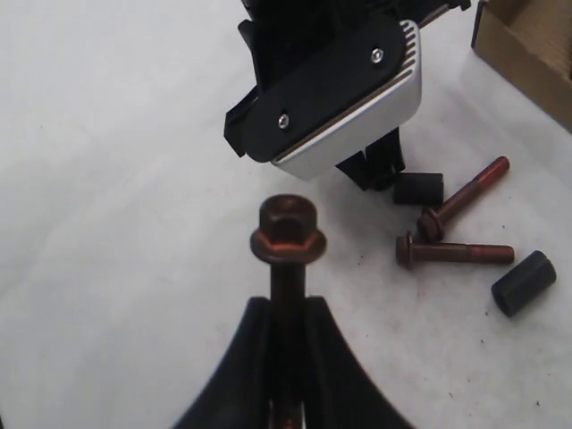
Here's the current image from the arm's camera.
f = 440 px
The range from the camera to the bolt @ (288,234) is 10 centimeters.
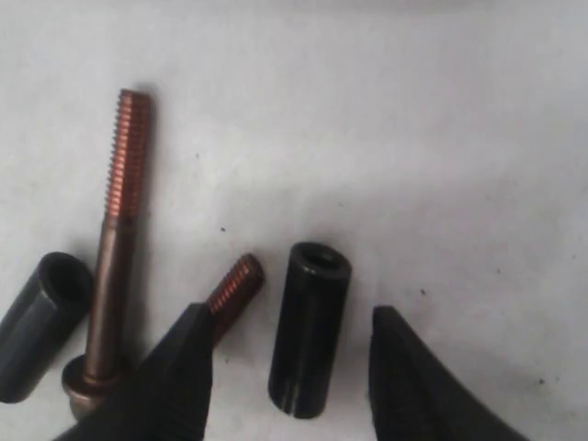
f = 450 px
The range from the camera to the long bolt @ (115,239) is 12 centimeters.
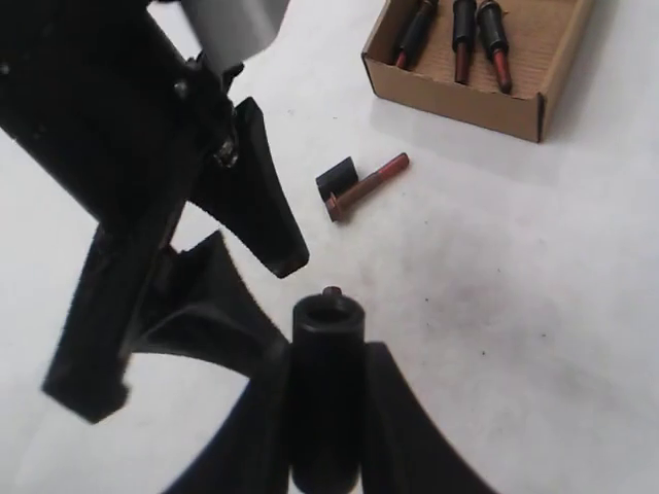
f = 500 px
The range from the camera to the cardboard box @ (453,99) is 35 centimeters.
